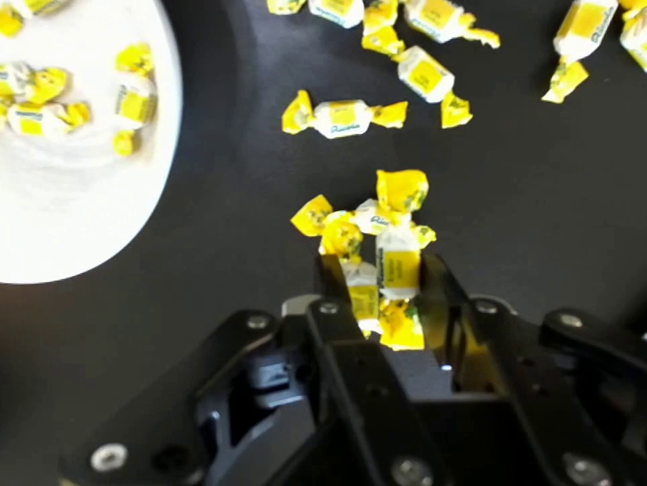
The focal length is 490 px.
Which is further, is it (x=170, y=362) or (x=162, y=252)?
(x=170, y=362)

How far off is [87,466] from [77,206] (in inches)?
6.94

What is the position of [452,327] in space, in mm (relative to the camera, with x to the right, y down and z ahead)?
(35, 23, 139)

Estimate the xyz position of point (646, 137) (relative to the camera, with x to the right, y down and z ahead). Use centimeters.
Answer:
(14.8, -4.9, 23.7)

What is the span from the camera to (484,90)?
0.23 m

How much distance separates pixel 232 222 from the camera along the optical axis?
0.27m

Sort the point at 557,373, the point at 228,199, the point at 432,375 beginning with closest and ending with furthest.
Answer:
the point at 557,373 → the point at 228,199 → the point at 432,375

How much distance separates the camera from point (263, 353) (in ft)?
0.37

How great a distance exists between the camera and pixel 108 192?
225 millimetres

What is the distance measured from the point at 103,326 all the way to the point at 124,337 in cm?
1.5

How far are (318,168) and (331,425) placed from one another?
17.8 centimetres

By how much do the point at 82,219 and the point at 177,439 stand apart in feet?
0.53

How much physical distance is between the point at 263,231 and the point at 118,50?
0.11 metres

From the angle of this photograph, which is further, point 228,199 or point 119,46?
point 228,199

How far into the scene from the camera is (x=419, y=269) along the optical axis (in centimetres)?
16.7

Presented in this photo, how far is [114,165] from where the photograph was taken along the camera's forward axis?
238mm

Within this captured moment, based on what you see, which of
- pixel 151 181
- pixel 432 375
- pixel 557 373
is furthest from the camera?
pixel 432 375

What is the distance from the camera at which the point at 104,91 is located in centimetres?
23.1

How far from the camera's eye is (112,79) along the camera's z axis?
22.8 centimetres

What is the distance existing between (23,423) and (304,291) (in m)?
0.24

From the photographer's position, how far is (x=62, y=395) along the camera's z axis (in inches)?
13.20

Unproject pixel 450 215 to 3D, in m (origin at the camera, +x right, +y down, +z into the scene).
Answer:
(0.065, -0.014, 0.260)

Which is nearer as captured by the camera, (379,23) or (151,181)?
(151,181)
